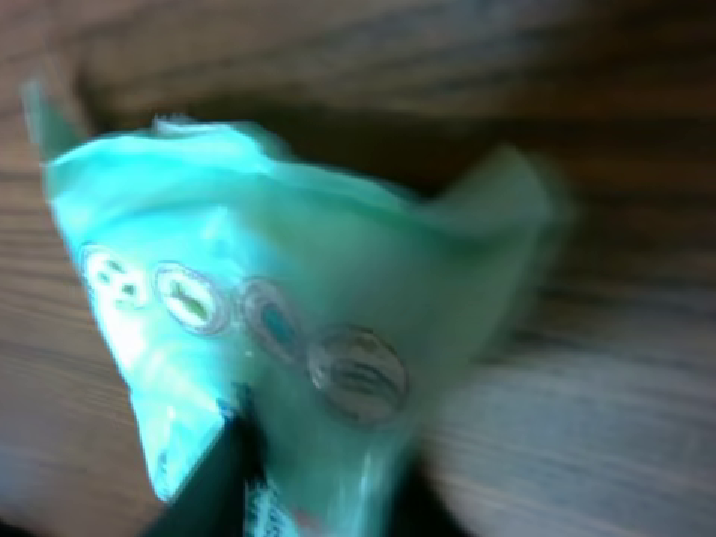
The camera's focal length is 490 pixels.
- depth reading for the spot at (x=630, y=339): 7.6 cm
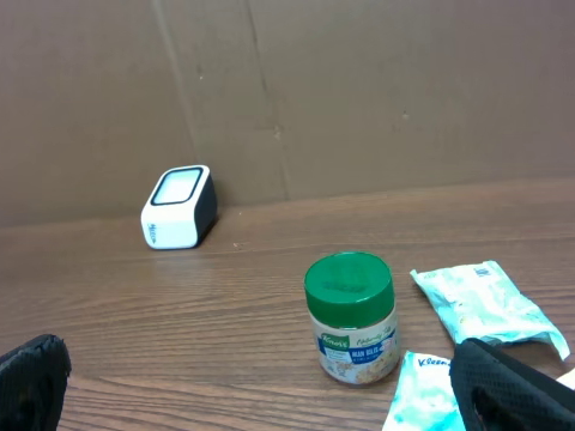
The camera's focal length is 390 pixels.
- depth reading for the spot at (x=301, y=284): 43.8 cm
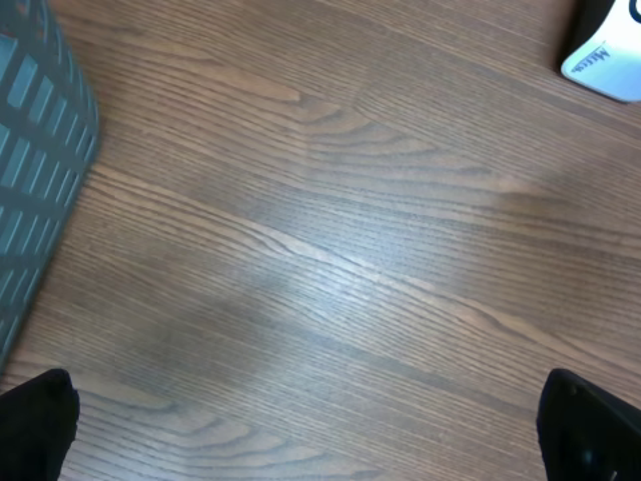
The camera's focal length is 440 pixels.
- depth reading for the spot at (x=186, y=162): 36.3 cm
